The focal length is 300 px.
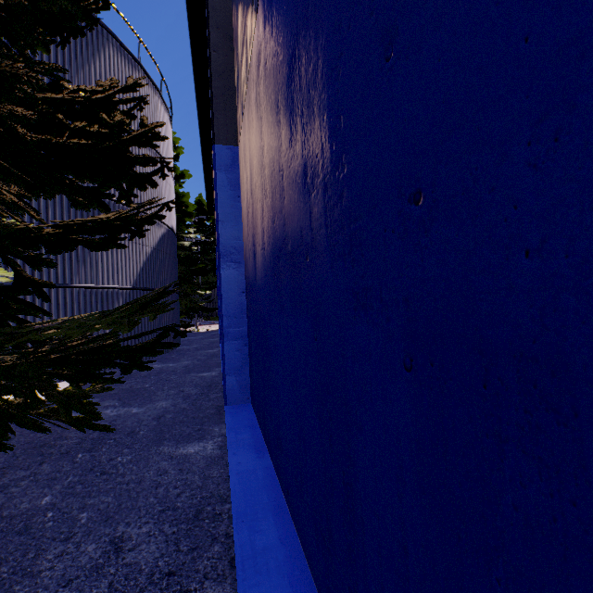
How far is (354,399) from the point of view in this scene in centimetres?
127

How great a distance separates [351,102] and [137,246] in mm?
12172

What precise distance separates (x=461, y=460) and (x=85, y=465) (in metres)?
4.70

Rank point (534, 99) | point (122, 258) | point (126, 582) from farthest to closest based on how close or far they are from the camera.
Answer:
point (122, 258) → point (126, 582) → point (534, 99)

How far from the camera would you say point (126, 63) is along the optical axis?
37.5ft

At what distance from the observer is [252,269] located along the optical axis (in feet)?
14.9

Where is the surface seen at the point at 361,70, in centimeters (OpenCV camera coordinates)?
(24, -82, 108)

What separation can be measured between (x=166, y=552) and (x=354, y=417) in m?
2.27

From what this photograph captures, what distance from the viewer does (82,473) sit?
11.8 feet

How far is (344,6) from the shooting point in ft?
3.93

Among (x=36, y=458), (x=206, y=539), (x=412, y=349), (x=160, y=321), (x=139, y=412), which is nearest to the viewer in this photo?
(x=412, y=349)

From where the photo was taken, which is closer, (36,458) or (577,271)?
(577,271)

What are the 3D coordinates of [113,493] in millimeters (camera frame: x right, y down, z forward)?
(-1960, 2109, 3176)

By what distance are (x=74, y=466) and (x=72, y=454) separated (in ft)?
1.38

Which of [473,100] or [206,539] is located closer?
[473,100]

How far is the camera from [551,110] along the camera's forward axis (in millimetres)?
490

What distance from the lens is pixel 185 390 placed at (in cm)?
701

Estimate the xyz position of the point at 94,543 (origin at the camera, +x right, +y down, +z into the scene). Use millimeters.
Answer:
(-1698, 2080, 2498)

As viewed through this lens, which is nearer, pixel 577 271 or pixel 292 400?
pixel 577 271

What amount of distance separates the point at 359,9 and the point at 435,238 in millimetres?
965

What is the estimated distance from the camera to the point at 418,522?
2.89ft

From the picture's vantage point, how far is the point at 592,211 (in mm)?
444

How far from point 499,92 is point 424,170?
228mm
